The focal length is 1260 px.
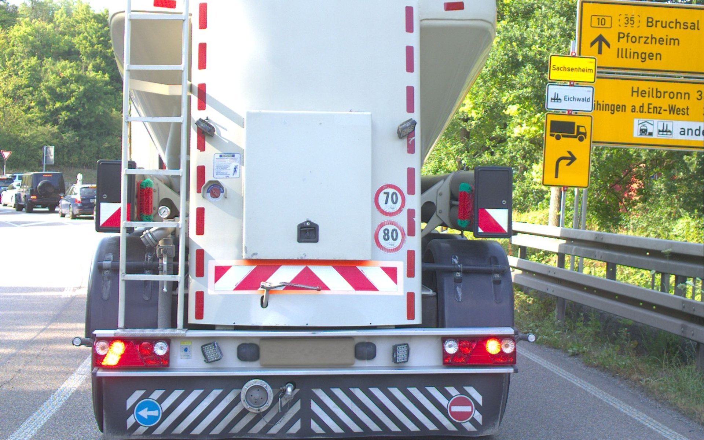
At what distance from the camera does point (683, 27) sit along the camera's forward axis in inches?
694

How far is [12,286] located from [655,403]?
12.8 meters

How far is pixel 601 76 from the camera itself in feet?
50.1

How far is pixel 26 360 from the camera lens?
11247 millimetres

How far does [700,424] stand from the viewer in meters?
8.51

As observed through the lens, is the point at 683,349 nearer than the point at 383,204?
No

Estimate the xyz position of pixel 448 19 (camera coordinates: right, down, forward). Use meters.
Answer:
(0.59, -1.16, 7.48)

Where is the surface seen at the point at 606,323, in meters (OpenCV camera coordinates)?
(2.54, 1.06, 12.45)

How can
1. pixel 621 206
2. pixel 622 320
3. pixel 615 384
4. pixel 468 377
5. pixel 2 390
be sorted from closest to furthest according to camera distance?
pixel 468 377 → pixel 2 390 → pixel 615 384 → pixel 622 320 → pixel 621 206

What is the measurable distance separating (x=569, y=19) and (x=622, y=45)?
6.47 metres

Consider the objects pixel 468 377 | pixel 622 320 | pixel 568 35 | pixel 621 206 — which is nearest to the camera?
pixel 468 377

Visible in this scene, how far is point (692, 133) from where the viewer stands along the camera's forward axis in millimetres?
17645

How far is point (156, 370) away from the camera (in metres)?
7.01

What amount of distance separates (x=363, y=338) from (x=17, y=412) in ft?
8.11

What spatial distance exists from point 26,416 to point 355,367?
2.64 m

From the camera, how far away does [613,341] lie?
1234cm

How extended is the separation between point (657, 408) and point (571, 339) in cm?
347

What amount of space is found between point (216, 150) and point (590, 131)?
346 inches

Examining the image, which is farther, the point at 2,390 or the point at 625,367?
the point at 625,367

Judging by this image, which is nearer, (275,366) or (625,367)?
(275,366)

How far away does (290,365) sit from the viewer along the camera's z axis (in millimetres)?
7118

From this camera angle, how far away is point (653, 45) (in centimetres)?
1758

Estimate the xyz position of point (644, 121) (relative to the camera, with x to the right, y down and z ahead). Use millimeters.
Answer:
(4122, -1313, 17591)
